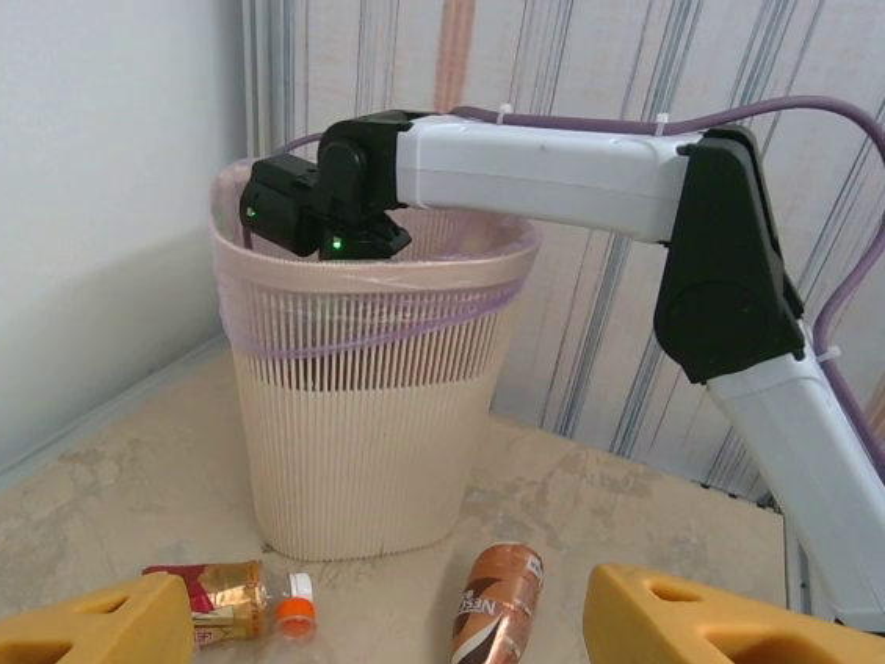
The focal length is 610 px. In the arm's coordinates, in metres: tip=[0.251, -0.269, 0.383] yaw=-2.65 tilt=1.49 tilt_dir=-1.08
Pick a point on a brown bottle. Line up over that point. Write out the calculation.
Brown bottle: at (491, 619)
Going straight down, the gripper lands: below the picture
Error right in the picture ≈ 0.100 m
Error up in the picture ≈ 0.236 m
Picture right, in the arm's axes = (cos(yaw), sin(yaw)) = (cos(-2.65), sin(-2.65)) = (-0.882, -0.472)
Picture up, in the arm's axes = (-sin(yaw), cos(yaw)) = (0.472, -0.882)
Move = error right × picture right + error up × picture up = 0.100 × (-0.882, -0.472) + 0.236 × (0.472, -0.882) = (0.023, -0.255) m
New position = tip + move = (0.251, -0.269) + (0.023, -0.255) = (0.274, -0.524) m
Length of the move = √(0.023² + (-0.255)²) = 0.256 m
Lined up before the move (within 0.02 m)? 0.256 ≥ 0.02, so no
